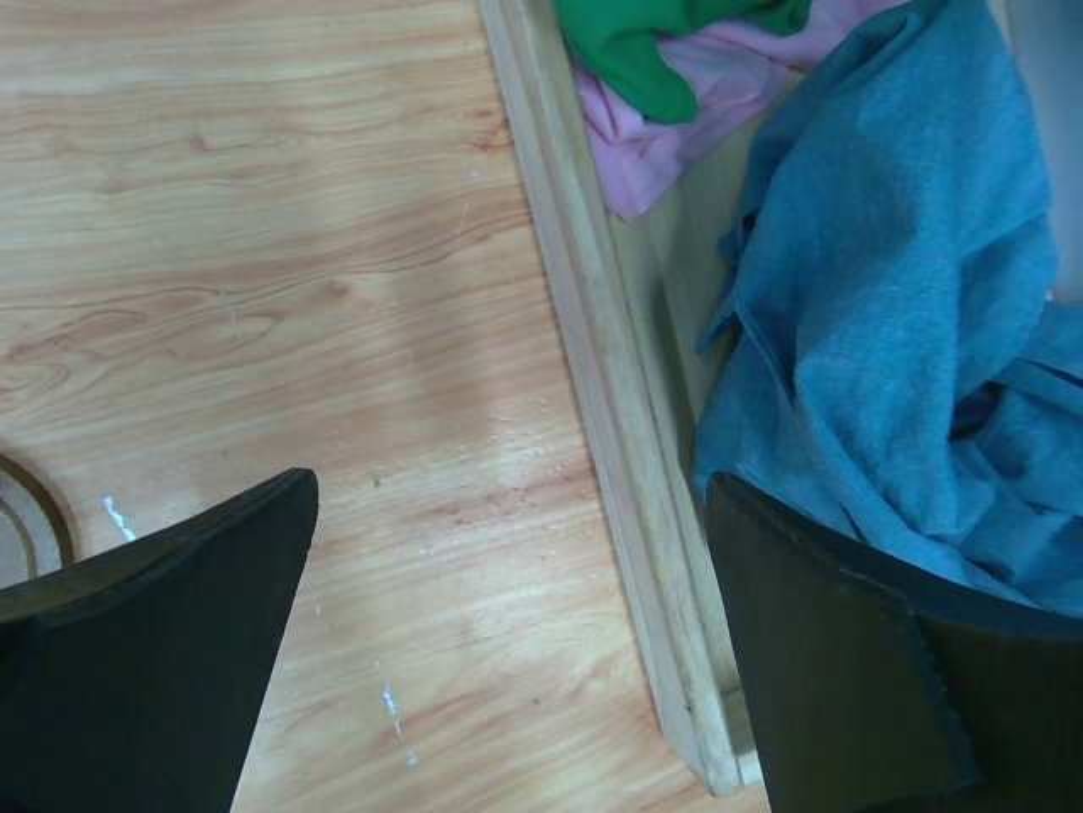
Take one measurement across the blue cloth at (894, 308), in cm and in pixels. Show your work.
Actual size: about 15.1 cm
Edges: (718, 308), (1068, 308)
Size in pixels = 1068 - 718 = 350 px
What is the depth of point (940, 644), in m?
0.065
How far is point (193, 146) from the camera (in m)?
0.279
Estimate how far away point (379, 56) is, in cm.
29.5
